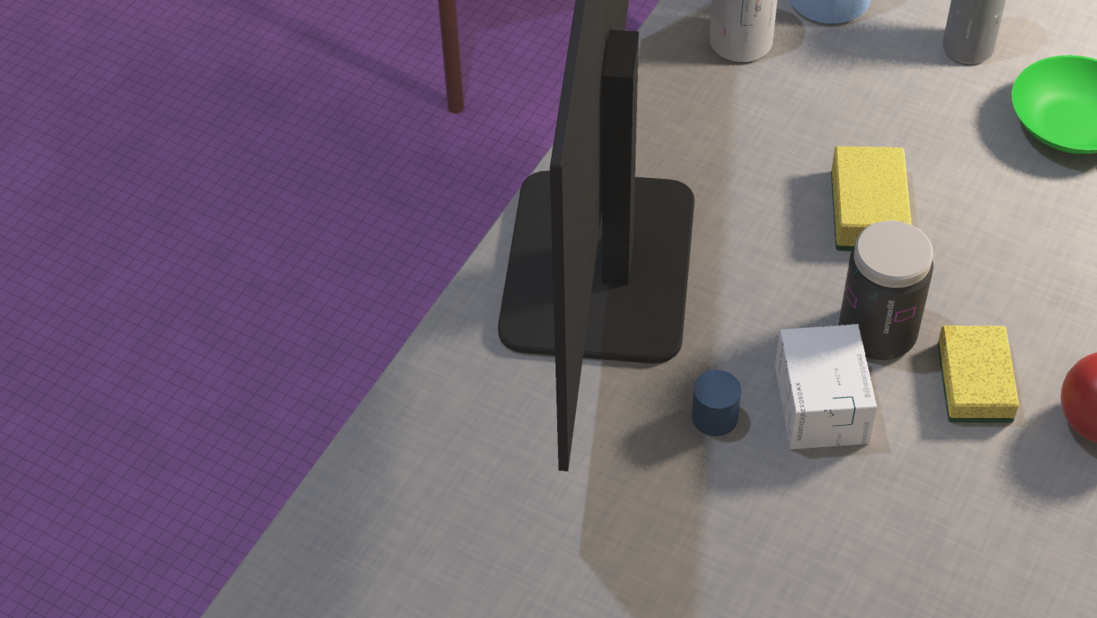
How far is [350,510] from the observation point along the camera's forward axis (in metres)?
1.57

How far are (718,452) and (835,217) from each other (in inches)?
11.29

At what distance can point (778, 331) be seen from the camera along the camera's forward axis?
1682 mm

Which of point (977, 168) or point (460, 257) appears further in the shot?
point (460, 257)

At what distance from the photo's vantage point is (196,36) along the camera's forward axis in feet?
10.31

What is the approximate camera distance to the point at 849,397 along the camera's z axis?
5.136ft

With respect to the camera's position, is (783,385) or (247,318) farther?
(247,318)

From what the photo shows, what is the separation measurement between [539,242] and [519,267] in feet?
0.11

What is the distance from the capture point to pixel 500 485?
1585 mm

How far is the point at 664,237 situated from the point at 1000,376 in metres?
0.34

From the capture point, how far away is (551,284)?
5.606 ft

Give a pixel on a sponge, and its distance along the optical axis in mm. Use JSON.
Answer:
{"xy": [867, 190], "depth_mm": 1735}

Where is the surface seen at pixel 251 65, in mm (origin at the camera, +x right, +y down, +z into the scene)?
(-502, -412, 3096)

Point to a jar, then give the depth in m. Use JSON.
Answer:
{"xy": [888, 287], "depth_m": 1.578}

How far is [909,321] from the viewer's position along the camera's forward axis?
1615mm

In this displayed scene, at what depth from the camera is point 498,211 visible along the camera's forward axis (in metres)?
2.88

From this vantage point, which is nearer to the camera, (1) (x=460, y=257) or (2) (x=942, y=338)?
(2) (x=942, y=338)

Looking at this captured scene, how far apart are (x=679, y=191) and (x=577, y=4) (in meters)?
0.51

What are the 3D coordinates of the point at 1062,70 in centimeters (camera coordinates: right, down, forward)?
(52.1, -24.2, 185.0)
